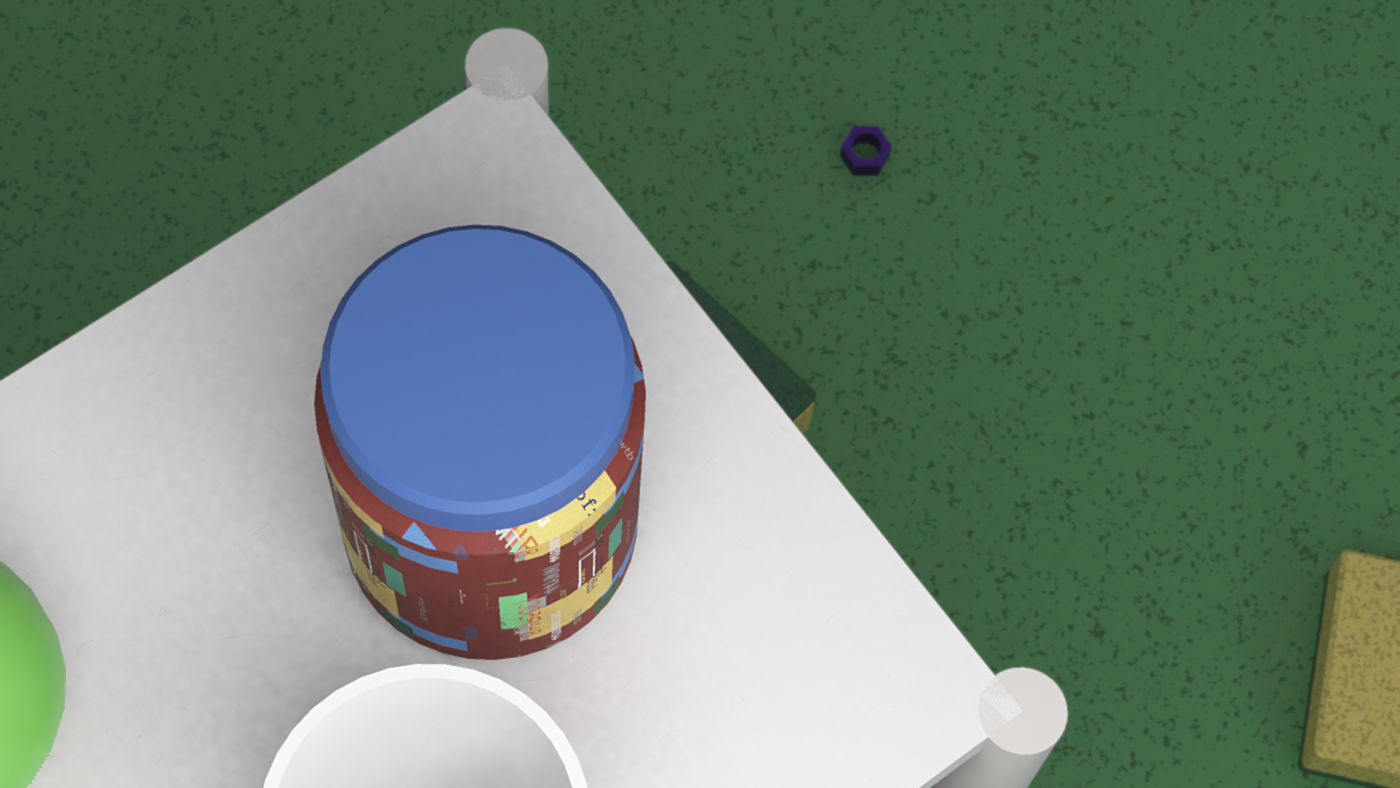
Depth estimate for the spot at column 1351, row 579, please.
1121 mm
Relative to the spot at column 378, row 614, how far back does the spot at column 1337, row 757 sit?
421 mm
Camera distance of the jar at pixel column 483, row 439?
578 mm
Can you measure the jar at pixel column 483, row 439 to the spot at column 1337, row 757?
610 mm
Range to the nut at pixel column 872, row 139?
1211 mm
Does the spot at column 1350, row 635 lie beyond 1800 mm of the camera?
no
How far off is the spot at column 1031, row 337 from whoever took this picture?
1185 mm
